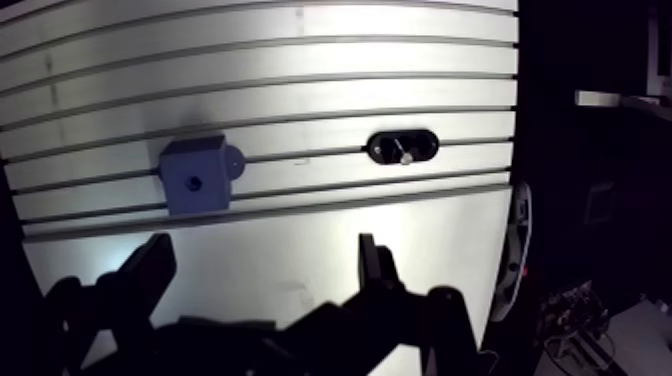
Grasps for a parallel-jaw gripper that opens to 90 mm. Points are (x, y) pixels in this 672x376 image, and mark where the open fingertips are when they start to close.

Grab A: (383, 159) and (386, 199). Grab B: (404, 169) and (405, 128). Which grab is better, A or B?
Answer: B

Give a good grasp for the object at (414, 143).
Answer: [[405, 170], [412, 127]]

